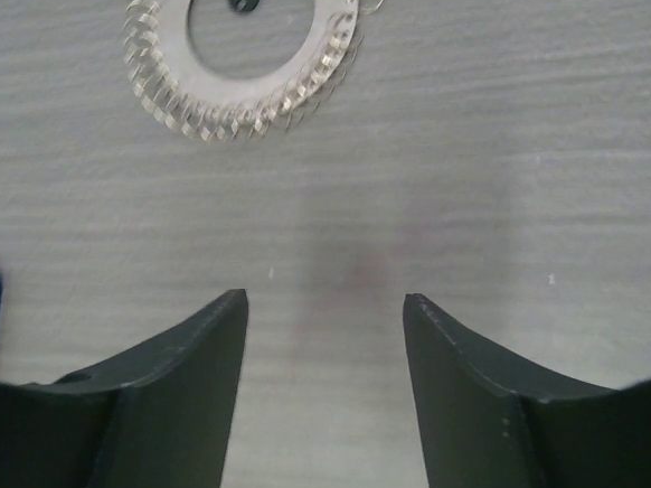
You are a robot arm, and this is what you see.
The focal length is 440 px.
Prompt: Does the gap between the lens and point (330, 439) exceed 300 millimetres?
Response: nope

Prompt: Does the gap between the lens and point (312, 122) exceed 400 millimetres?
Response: nope

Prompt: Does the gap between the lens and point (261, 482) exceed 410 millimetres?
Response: nope

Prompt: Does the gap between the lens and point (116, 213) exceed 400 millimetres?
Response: nope

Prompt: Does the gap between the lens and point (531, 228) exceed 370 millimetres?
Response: nope

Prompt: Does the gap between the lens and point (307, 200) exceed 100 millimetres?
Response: yep

